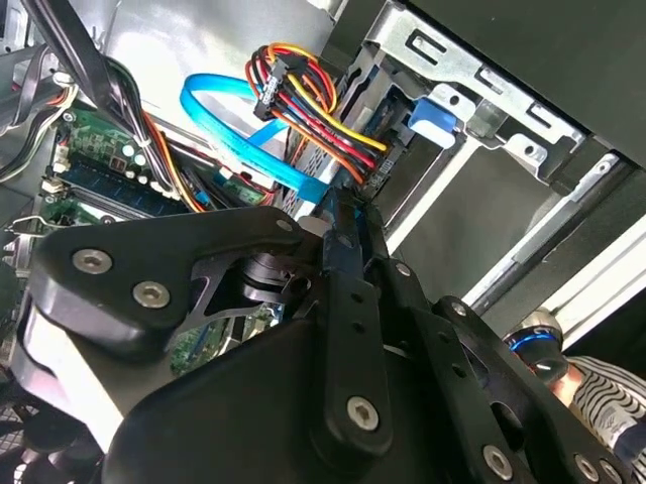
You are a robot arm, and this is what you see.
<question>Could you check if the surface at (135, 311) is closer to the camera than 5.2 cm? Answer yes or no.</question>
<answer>No.</answer>
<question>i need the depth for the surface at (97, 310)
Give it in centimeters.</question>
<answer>Approx. 6.4 cm.</answer>
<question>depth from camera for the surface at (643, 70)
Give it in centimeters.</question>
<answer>Approx. 11.6 cm.</answer>
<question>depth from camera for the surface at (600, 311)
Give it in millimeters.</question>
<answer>Approx. 420 mm.</answer>
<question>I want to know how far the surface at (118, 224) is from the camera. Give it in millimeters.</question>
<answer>Approx. 81 mm.</answer>
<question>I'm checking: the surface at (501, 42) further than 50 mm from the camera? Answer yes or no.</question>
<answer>Yes.</answer>
